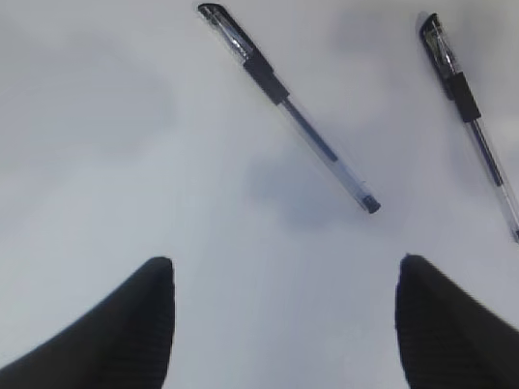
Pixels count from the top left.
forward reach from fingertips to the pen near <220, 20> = 0.171 m.
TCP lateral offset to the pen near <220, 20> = 0.035 m left.
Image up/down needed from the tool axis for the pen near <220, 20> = Up.
